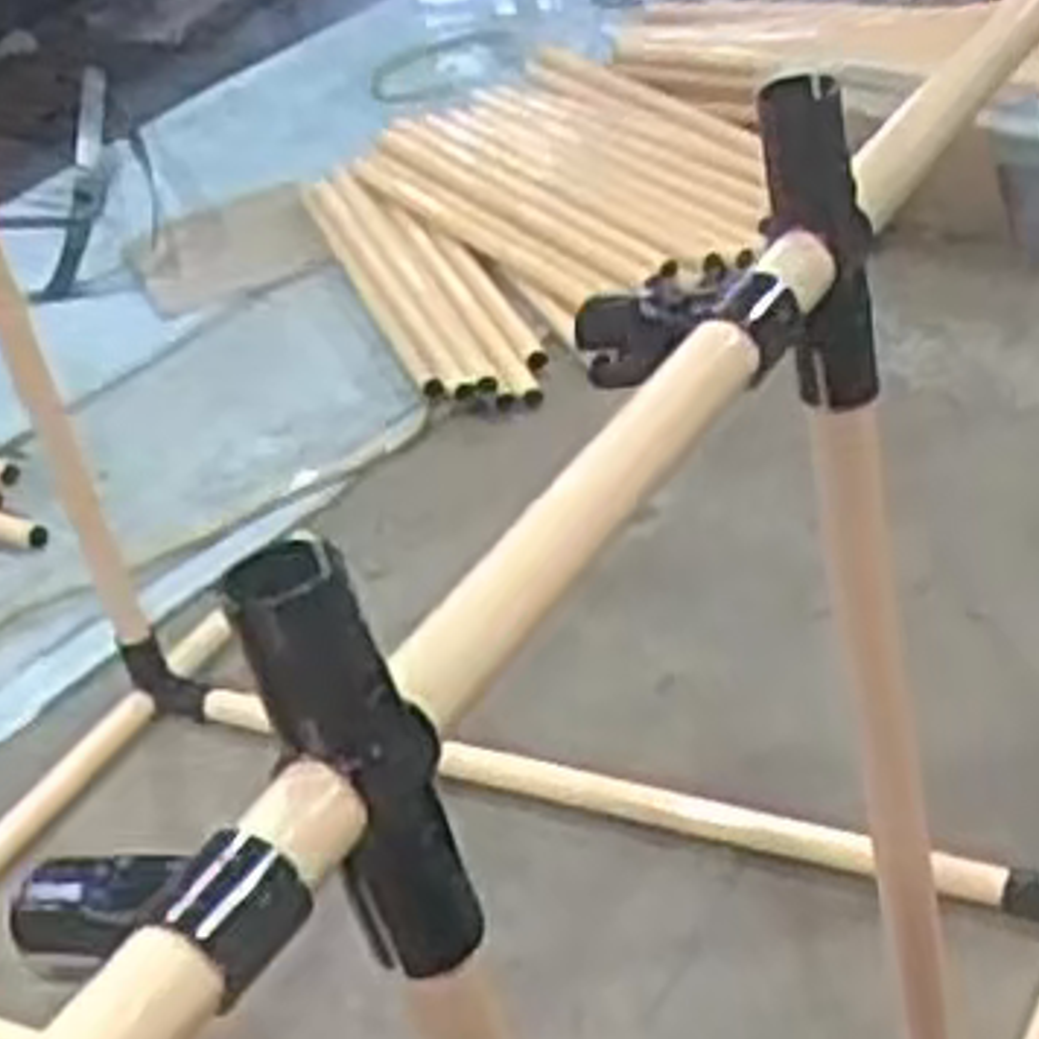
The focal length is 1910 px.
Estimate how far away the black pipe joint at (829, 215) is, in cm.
72.0
